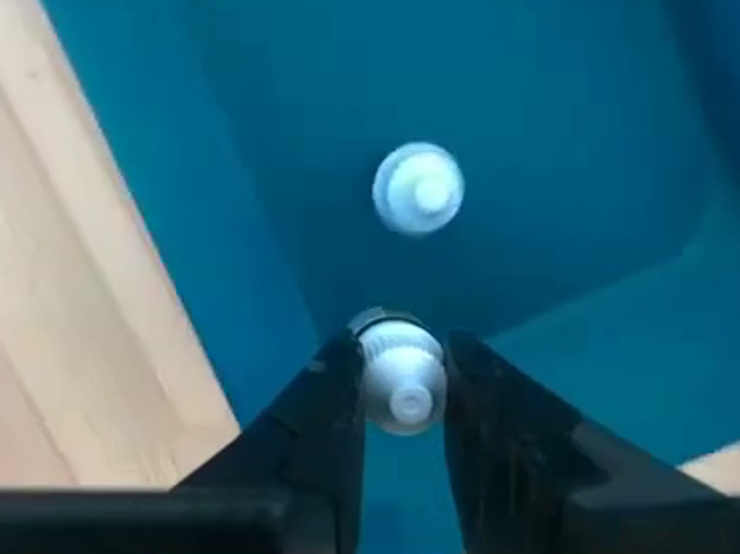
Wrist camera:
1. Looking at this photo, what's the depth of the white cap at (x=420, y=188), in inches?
Roughly 5.4 inches
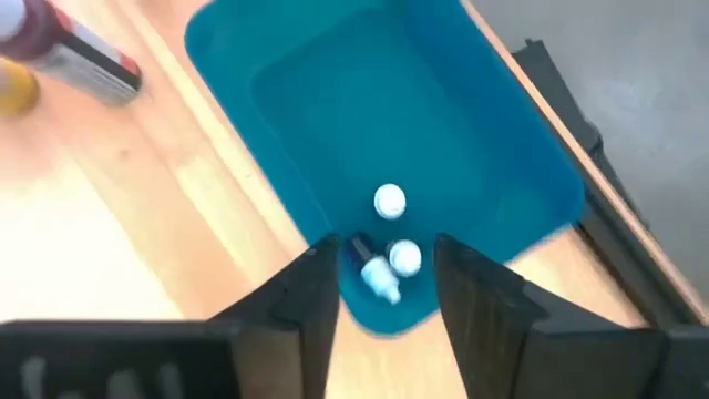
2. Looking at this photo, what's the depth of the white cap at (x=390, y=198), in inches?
Roughly 7.9 inches
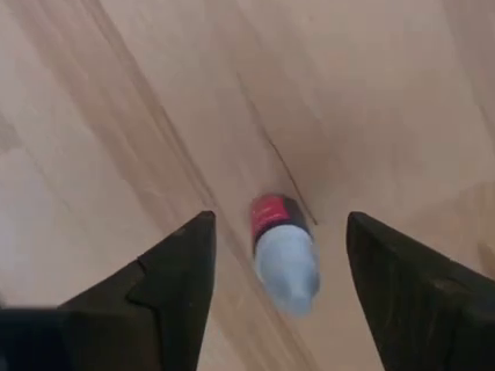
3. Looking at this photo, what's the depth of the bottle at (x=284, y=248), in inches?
Roughly 3.9 inches
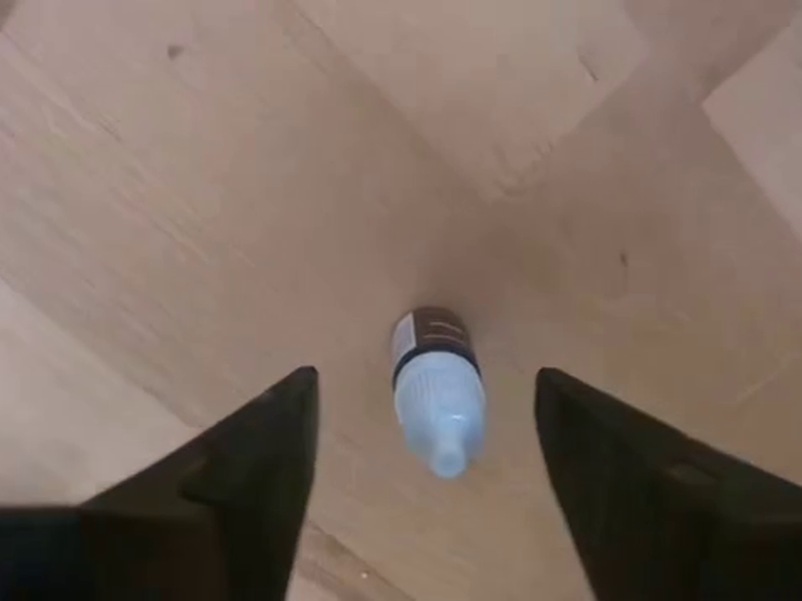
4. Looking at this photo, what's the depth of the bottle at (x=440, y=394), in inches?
Roughly 3.9 inches
